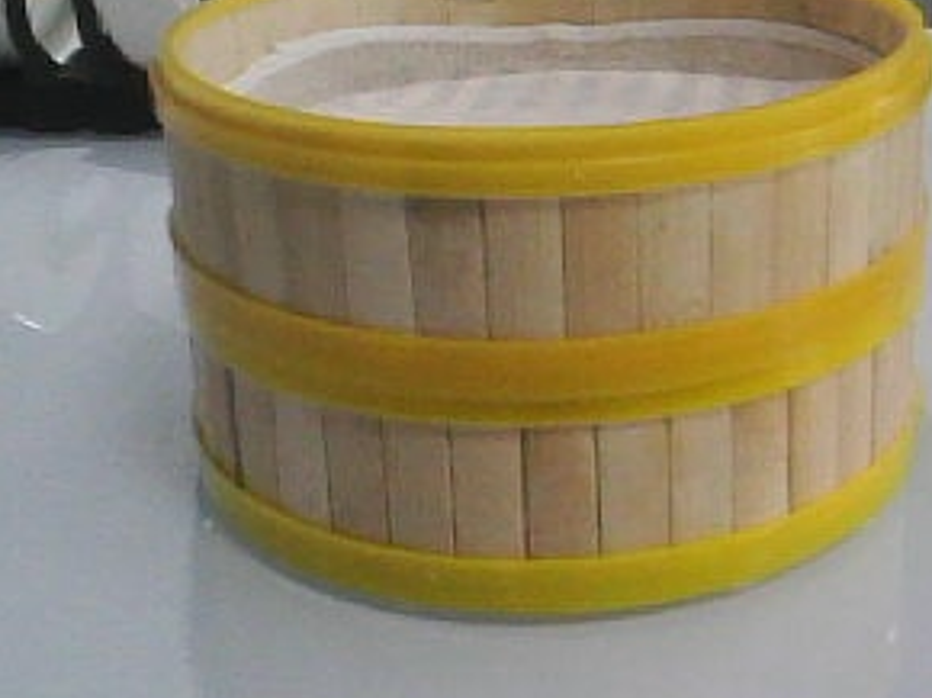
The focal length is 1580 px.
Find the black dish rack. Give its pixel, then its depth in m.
(14, 78), 0.787 m
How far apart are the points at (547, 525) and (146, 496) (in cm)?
14.4
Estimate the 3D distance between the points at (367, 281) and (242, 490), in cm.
8.9
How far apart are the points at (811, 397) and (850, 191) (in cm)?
5.4
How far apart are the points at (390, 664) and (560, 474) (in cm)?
6.3
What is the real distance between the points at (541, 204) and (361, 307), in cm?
5.2
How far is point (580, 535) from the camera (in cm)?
39.2
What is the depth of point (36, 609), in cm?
41.1
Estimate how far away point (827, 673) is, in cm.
38.6
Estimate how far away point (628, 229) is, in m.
0.364
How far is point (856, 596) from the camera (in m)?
0.414
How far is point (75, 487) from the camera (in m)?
0.469
